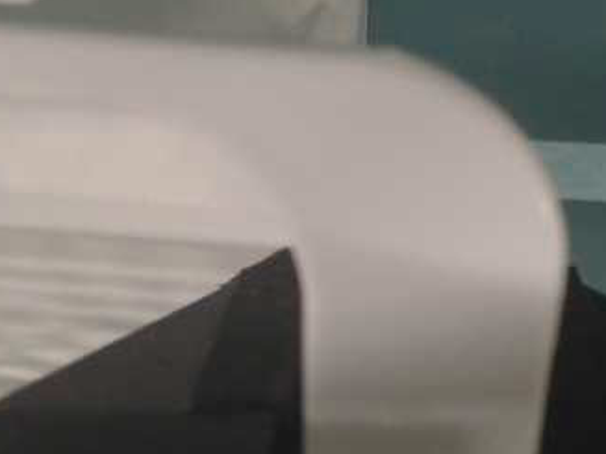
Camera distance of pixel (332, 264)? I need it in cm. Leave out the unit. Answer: 8.7
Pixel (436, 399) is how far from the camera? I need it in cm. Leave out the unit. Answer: 9.0
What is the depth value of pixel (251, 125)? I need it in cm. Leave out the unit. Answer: 8.3
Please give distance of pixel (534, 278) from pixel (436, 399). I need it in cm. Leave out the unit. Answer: 1.2
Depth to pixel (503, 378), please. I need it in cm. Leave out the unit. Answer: 8.9
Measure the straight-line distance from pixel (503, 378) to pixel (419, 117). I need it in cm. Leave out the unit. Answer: 2.1
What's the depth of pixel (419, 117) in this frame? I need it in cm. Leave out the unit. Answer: 8.3
